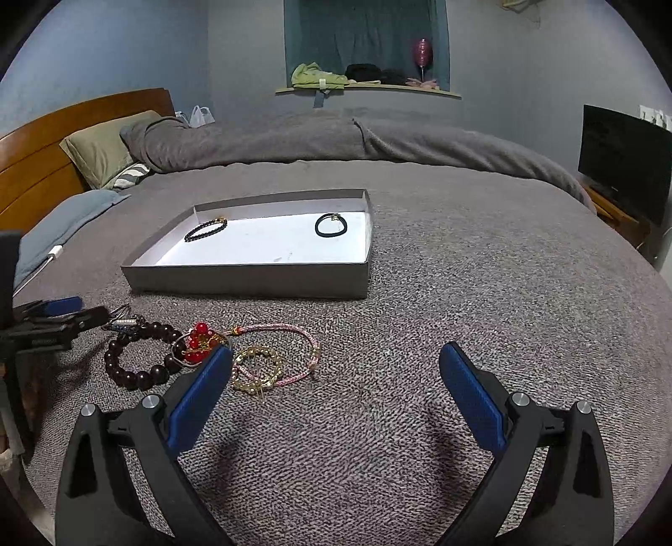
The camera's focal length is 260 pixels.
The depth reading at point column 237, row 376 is 16 centimetres.
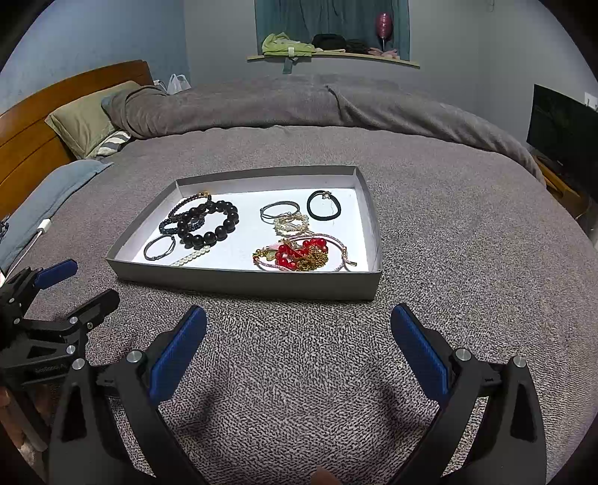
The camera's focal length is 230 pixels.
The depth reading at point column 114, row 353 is 14 centimetres.
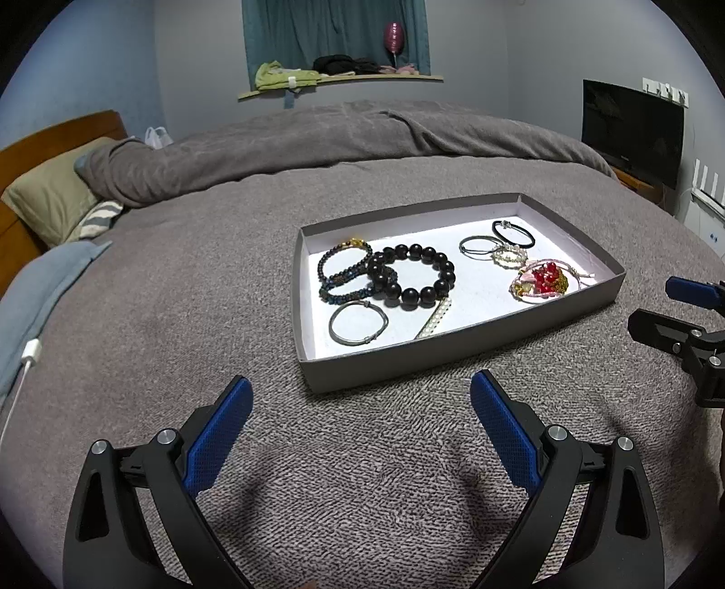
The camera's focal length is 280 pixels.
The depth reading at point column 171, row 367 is 19 centimetres.
